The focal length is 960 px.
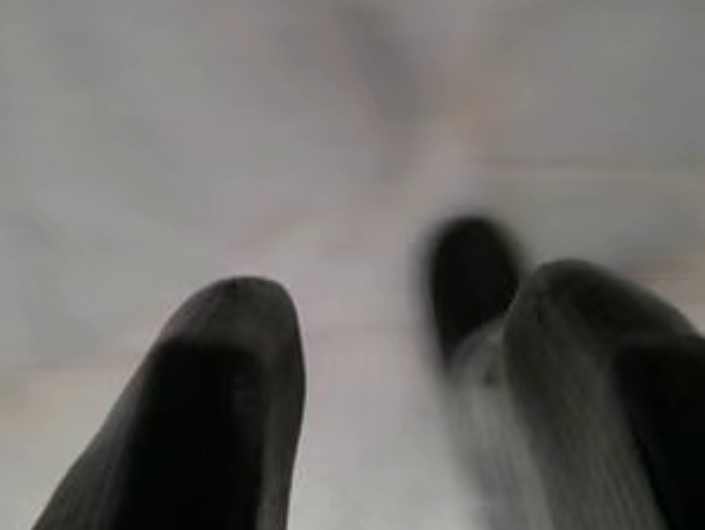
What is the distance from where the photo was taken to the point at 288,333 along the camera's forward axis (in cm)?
9.6

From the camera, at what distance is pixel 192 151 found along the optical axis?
69.5 cm

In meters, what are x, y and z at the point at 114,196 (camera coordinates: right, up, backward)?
(-0.176, 0.051, -0.706)

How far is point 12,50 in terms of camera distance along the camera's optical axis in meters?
0.719

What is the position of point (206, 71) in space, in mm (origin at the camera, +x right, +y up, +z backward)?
(-107, 141, -697)

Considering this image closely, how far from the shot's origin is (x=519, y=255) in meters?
0.622

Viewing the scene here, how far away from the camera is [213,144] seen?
2.271 ft

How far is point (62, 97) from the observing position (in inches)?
28.07

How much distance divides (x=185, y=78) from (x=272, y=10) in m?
0.081

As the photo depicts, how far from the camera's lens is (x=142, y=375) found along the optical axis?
7.7cm

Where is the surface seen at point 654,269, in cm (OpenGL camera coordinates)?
(19.2, -0.3, -61.3)

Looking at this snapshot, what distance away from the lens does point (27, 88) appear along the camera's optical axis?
717 millimetres

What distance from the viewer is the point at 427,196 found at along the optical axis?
2.105 ft
